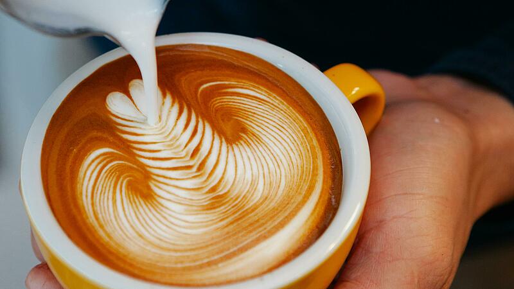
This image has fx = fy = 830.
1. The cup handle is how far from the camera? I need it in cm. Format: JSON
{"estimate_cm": 26.2}
